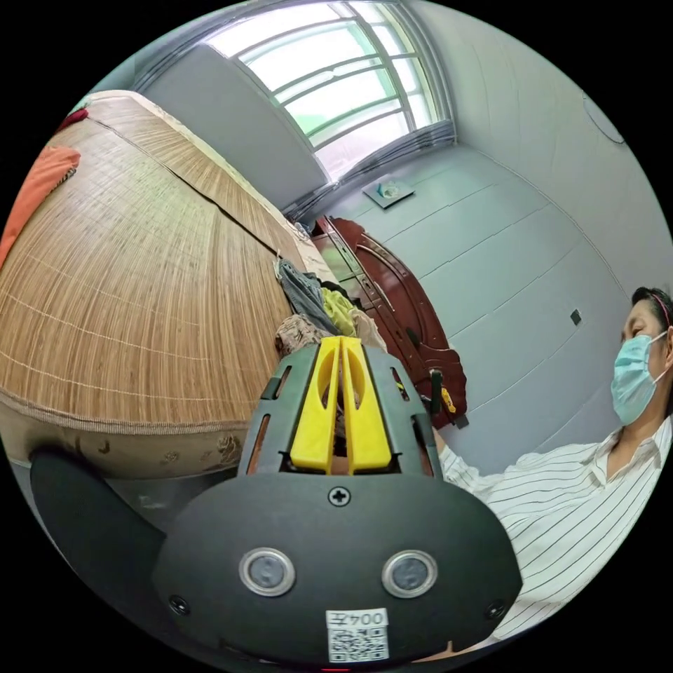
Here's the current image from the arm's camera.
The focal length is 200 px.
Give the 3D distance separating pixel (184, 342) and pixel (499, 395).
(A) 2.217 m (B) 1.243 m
A
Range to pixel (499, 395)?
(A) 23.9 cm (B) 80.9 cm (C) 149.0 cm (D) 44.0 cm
C
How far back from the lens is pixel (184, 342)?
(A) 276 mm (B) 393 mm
A
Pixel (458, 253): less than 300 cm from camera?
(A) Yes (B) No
A
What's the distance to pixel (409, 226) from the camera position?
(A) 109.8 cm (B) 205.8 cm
B
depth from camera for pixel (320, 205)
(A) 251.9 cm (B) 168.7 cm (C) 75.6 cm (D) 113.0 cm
A
